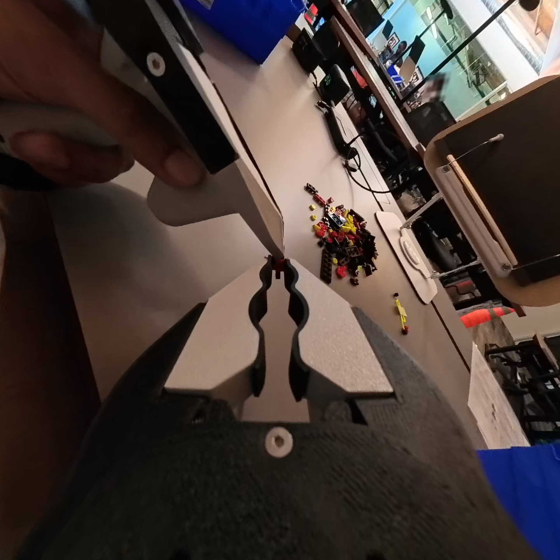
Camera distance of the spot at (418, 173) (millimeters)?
1701mm.

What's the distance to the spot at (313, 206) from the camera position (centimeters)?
Roughly 33.3cm.

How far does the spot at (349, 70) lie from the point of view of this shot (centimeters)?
About 191.3cm.

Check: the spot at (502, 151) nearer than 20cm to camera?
no

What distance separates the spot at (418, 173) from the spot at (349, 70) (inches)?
About 41.5in, straight-line.

